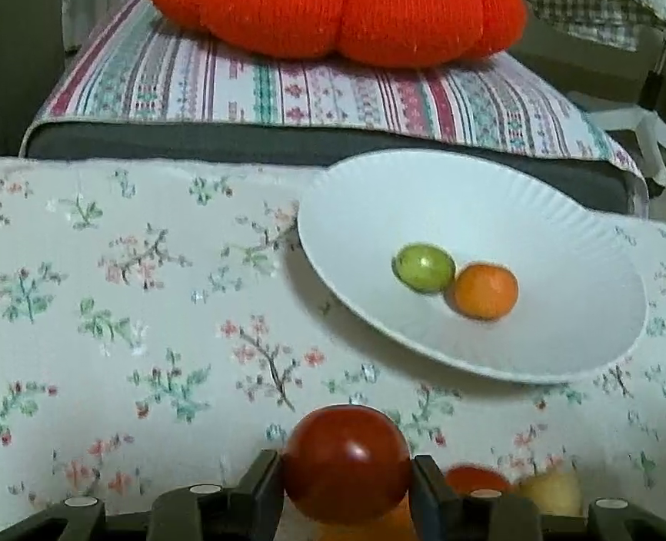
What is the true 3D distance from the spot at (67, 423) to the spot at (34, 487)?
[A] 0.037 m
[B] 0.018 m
[A] 0.037 m

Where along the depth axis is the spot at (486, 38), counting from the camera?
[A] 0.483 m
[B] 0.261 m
[A] 0.483 m

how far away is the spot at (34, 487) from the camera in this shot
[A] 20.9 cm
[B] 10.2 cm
[A] 20.9 cm

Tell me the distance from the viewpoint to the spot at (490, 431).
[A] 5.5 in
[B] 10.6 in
[B] 10.6 in

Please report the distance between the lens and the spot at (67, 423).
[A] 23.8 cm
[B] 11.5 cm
[A] 23.8 cm

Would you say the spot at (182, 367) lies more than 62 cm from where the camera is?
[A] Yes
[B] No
[B] No

